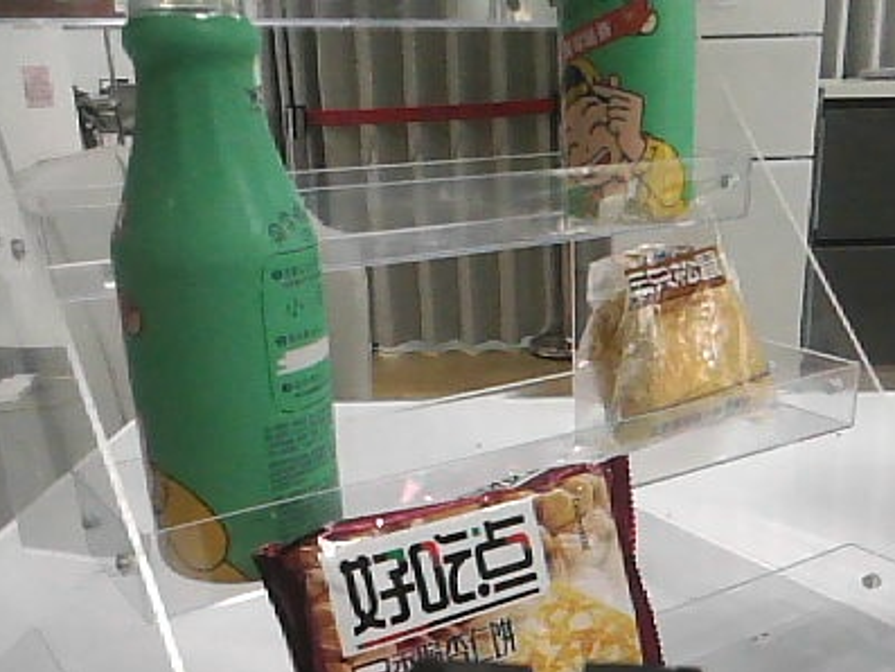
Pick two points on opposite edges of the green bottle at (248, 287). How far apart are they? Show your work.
Actual size ~ 6.4 cm
Endpoints: (120, 306), (323, 277)
Size in the image = sqrt((323 - 120)**2 + (306 - 277)**2) = 205 px
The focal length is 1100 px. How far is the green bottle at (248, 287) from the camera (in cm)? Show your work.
Distance from the camera = focal length * actual size / size in the image = 1100 * 6.4 / 205 = 34.3 cm
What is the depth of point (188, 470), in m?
0.37
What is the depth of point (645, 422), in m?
0.47
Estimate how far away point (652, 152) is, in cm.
52.5
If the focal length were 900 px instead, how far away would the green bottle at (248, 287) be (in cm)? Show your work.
Distance from the camera = focal length * actual size / size in the image = 900 * 6.4 / 205 = 28.1 cm
